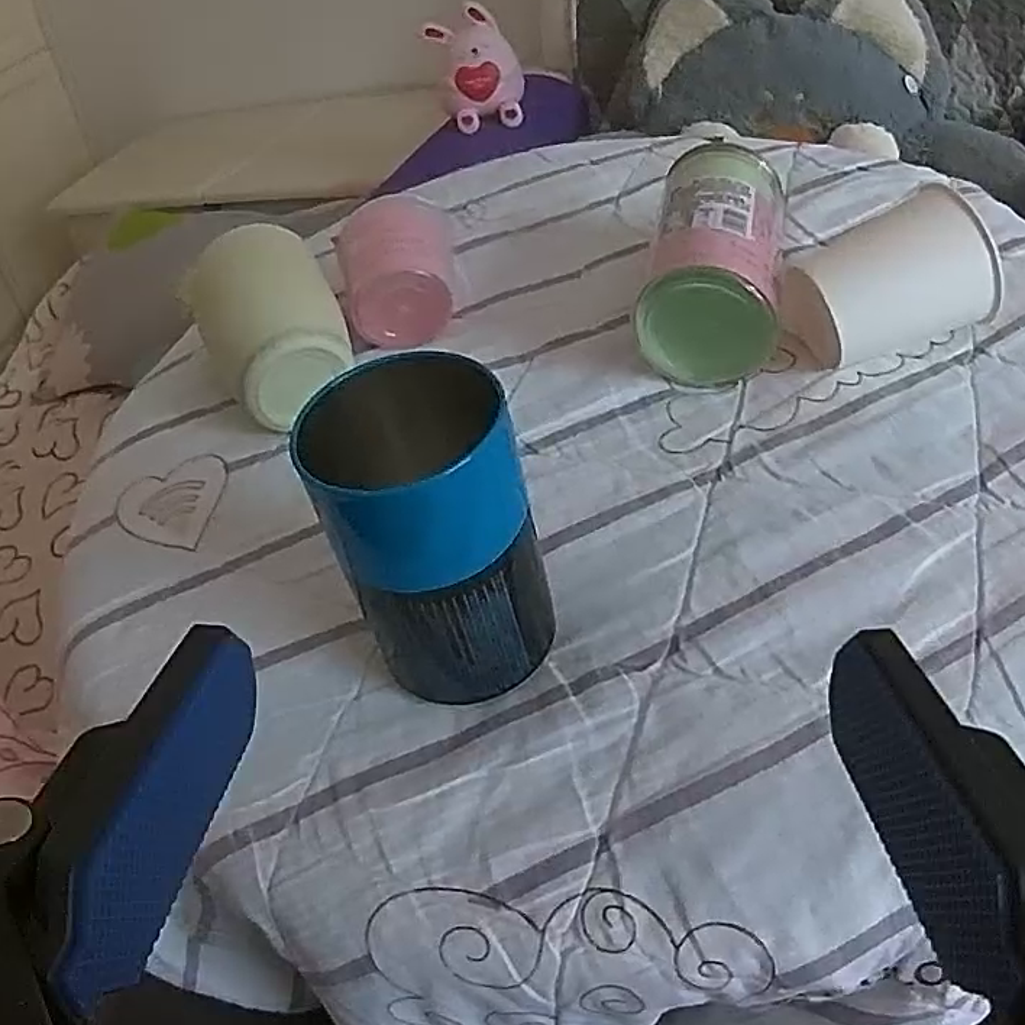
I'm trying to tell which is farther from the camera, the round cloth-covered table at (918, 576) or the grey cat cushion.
The grey cat cushion.
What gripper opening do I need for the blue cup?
0.062 m.
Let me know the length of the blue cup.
0.123 m.
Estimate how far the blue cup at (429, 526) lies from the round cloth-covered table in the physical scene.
0.181 m.
